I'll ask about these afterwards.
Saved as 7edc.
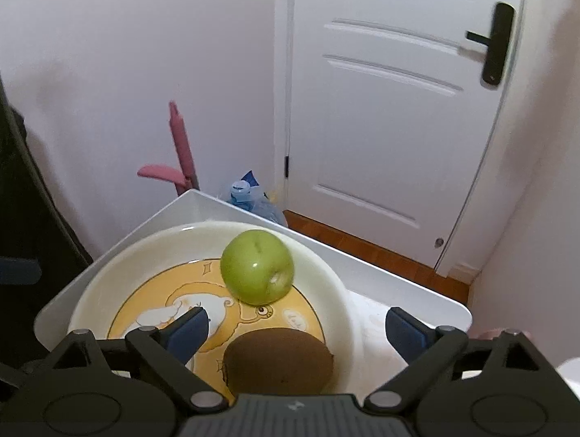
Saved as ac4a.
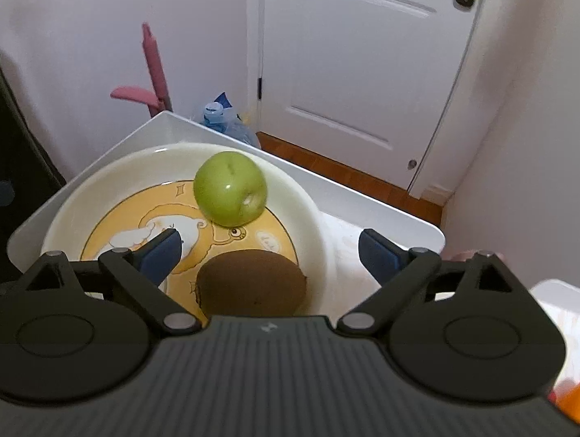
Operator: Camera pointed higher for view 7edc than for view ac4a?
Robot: Yes.
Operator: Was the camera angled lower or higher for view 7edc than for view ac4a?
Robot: Higher.
